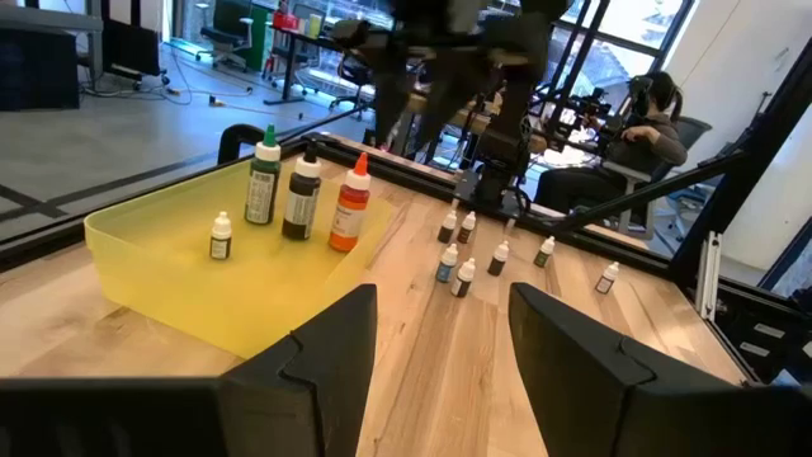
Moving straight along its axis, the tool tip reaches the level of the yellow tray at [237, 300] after 16.0 centimetres.
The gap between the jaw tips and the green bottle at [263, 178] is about 41.3 centimetres.
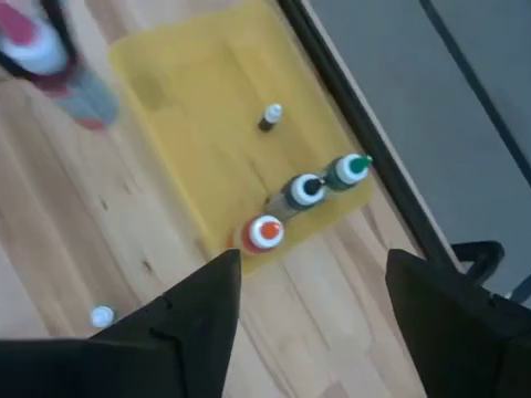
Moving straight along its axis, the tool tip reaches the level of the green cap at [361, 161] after 23.7 centimetres.
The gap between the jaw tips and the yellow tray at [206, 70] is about 37.7 centimetres.
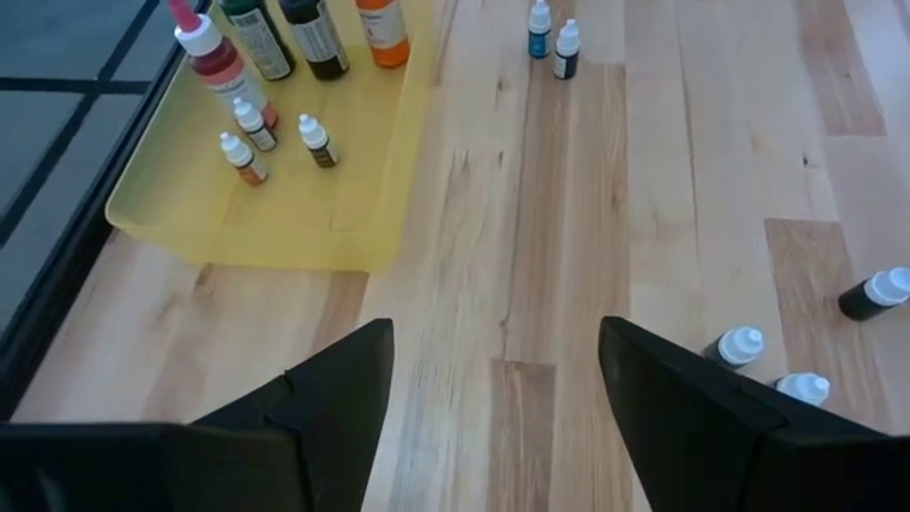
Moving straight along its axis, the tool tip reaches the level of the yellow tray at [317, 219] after 24.1 centimetres.
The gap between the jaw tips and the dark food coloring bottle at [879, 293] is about 25.9 centimetres.
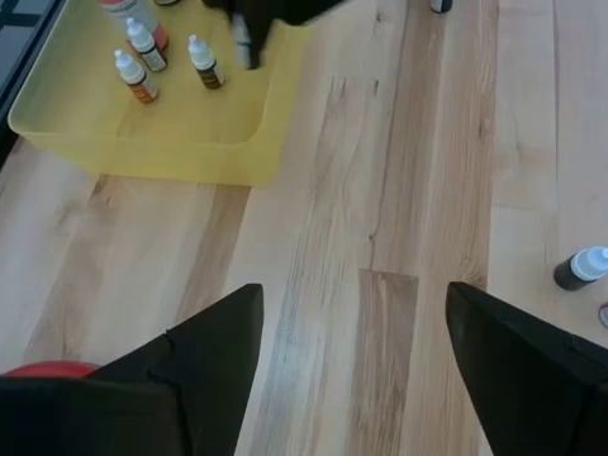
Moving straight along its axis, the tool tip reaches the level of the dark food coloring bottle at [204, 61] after 25.5 centimetres.
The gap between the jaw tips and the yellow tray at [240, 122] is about 26.3 centimetres.
